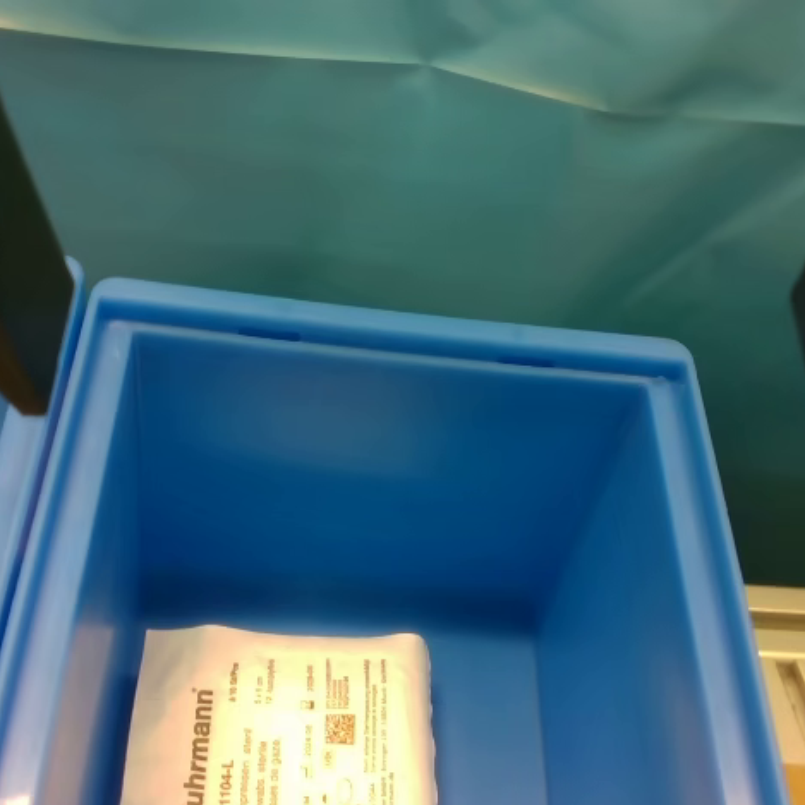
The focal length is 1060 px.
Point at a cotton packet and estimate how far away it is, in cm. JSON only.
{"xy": [285, 730], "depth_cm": 28.5}
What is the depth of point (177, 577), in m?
0.322
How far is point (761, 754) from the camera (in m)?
0.215
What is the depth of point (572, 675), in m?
0.307
